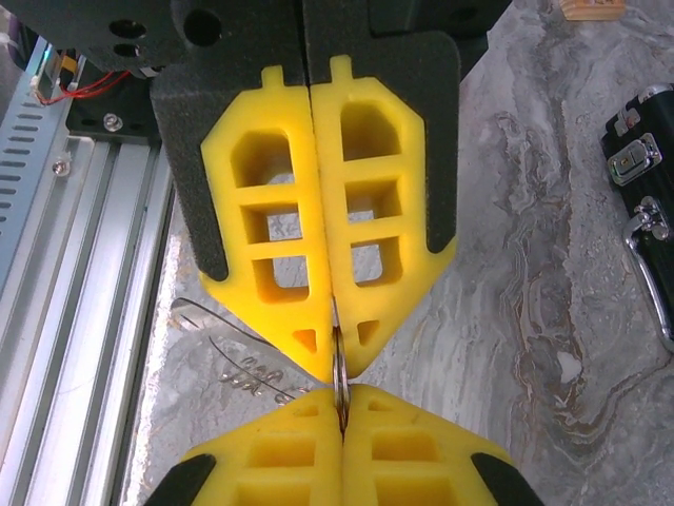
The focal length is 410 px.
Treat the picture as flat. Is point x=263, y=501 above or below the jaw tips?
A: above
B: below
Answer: B
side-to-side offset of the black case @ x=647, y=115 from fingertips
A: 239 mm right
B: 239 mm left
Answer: A
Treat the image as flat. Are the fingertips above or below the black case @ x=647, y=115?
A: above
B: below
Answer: B
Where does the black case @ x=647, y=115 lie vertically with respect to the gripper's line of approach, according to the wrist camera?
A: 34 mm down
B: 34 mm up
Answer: B
